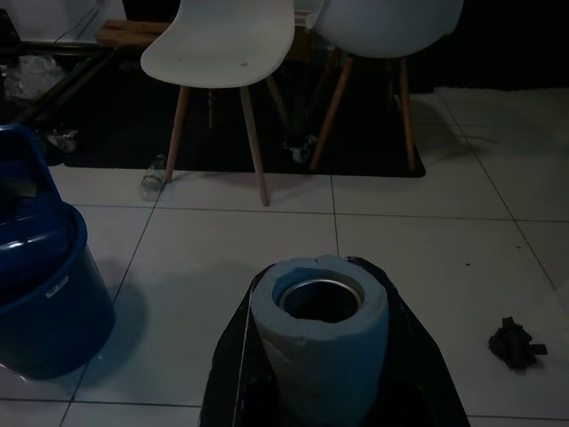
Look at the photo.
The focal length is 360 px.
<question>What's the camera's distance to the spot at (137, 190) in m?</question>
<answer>about 1.206 metres</answer>
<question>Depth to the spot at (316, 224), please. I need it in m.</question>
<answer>about 1.105 metres</answer>
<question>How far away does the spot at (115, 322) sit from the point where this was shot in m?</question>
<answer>about 0.885 metres</answer>
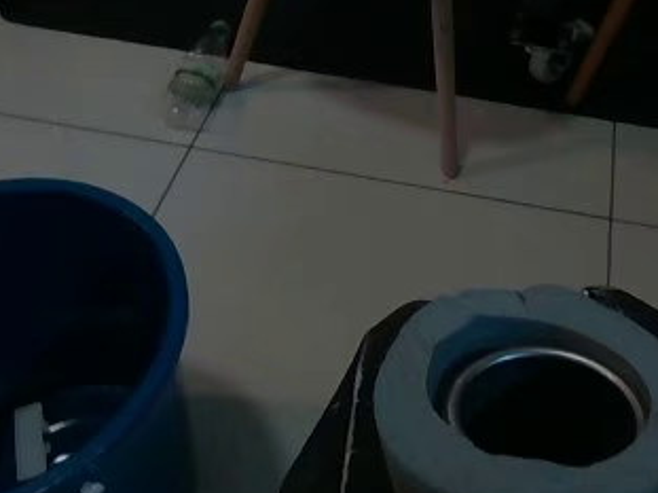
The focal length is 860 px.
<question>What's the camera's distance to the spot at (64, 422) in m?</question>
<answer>about 0.946 metres</answer>
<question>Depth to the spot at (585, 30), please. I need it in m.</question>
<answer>about 1.220 metres</answer>
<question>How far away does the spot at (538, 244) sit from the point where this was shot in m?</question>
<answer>about 1.073 metres</answer>
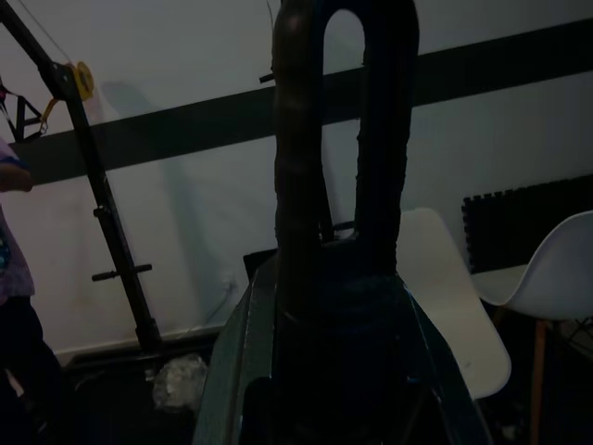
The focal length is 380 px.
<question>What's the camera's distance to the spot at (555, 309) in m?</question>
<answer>about 1.036 metres</answer>
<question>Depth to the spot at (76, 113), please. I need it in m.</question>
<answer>about 1.661 metres</answer>
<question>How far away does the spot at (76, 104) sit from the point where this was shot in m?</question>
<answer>about 1.658 metres</answer>
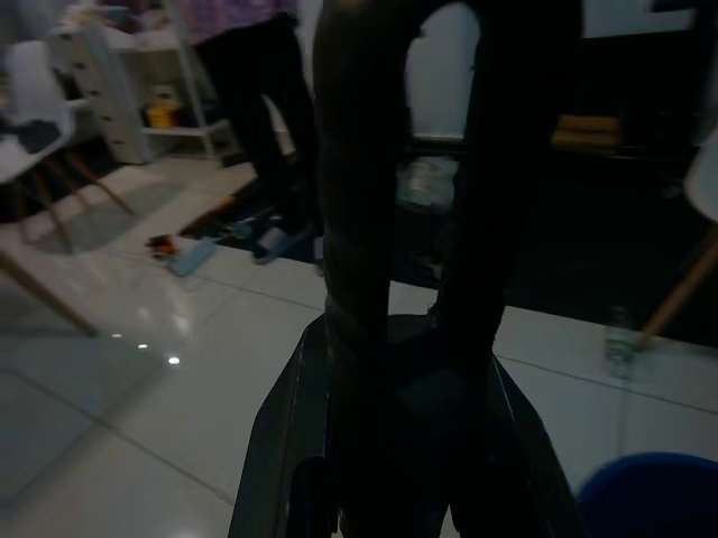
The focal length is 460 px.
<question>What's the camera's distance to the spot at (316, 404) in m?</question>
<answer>about 0.070 metres</answer>
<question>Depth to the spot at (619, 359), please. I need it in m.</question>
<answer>about 1.027 metres</answer>
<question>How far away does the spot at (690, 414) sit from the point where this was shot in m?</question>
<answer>about 0.907 metres</answer>
